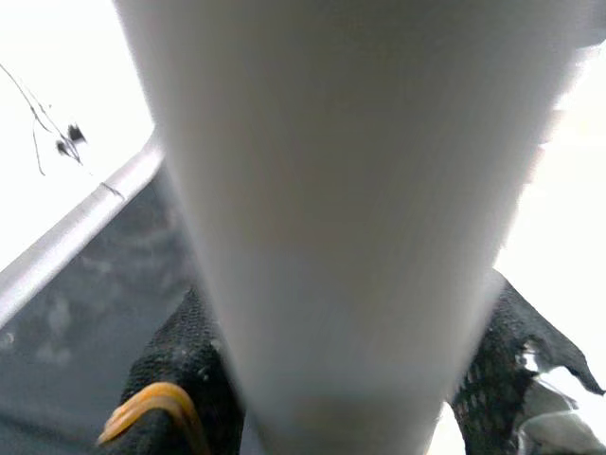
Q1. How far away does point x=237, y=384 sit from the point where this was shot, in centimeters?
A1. 6.4cm

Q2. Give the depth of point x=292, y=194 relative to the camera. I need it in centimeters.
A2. 4.9cm

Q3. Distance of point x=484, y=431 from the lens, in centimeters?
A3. 6.5cm

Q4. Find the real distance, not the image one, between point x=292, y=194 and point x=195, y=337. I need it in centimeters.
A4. 3.0cm

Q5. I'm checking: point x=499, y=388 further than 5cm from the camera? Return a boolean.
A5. true

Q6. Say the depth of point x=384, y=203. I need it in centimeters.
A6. 4.7cm

